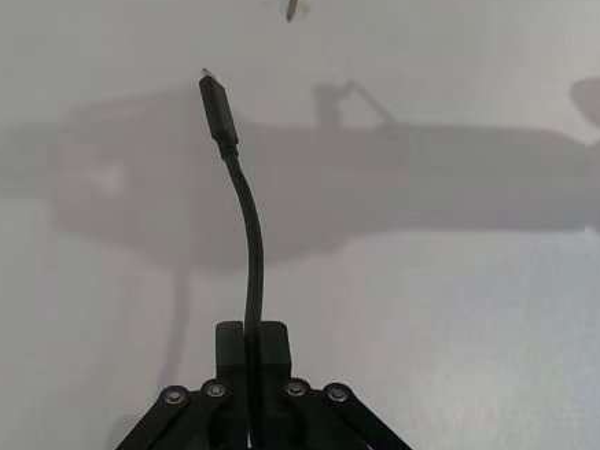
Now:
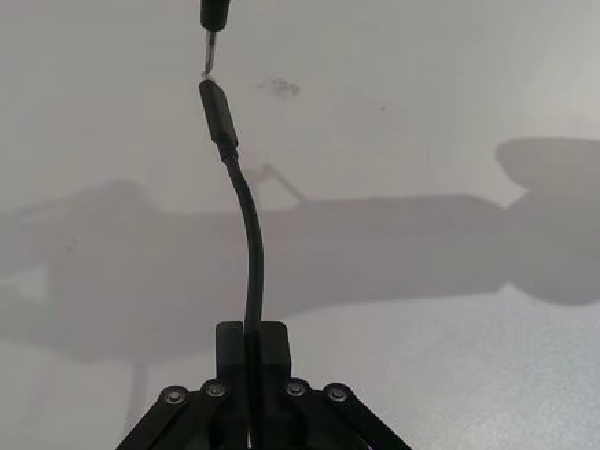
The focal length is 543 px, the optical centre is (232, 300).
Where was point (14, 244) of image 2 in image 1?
out of view
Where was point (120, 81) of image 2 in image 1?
out of view
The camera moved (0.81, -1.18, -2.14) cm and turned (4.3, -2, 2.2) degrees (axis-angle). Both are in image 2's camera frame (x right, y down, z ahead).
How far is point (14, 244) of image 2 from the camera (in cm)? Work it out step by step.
Match in image 1: out of view, so can't triangulate
Depth: about 27.7 cm
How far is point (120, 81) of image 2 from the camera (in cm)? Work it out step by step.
Match in image 1: out of view, so can't triangulate
Depth: about 34.5 cm
